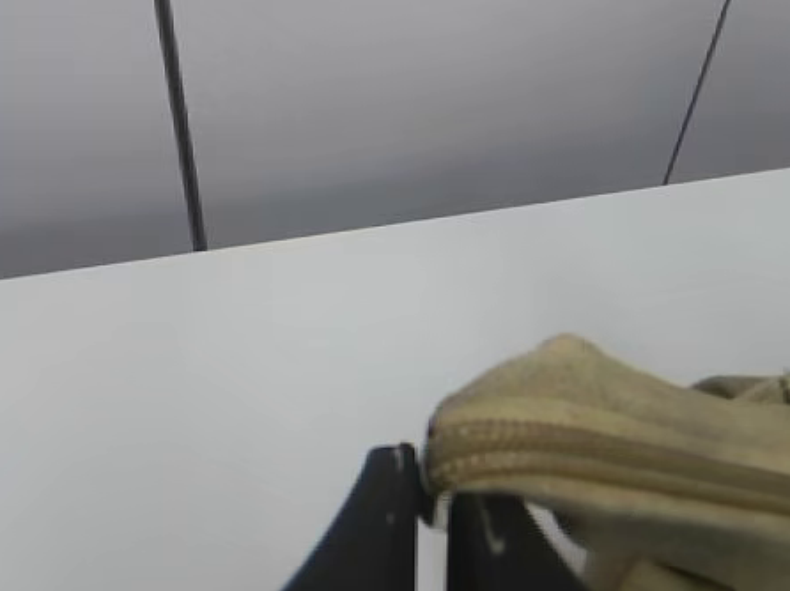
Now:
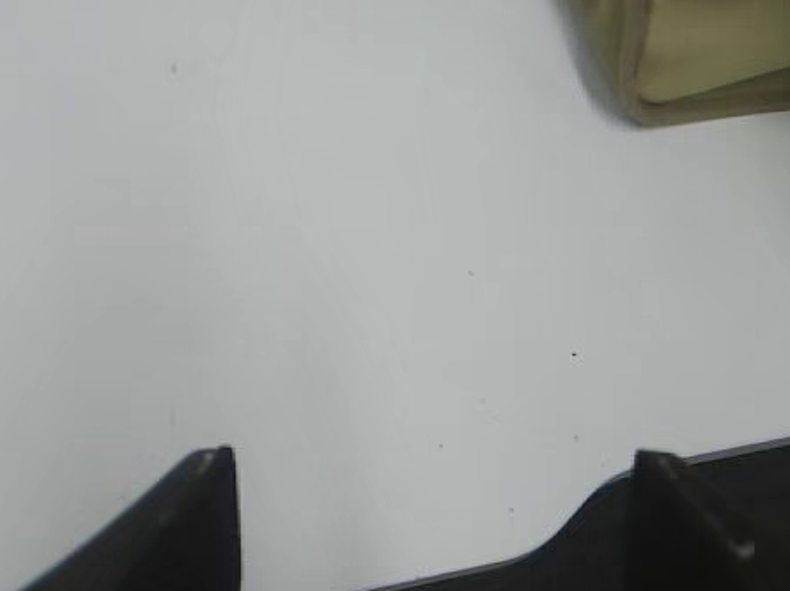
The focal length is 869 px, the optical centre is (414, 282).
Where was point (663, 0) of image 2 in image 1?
out of view
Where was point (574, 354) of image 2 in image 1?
out of view
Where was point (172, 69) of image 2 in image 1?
out of view
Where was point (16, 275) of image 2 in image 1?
out of view
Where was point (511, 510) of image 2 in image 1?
out of view
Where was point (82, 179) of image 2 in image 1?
out of view
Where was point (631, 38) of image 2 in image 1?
out of view
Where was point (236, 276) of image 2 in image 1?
out of view
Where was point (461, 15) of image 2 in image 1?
out of view
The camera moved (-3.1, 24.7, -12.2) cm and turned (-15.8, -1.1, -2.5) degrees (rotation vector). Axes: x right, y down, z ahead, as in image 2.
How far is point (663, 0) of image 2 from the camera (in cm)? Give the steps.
Same point in image 1: out of view, so can't triangulate
Estimated depth ~ 37.2 cm
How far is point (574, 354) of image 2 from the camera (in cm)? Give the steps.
Same point in image 1: out of view, so can't triangulate
Estimated depth ~ 35.9 cm
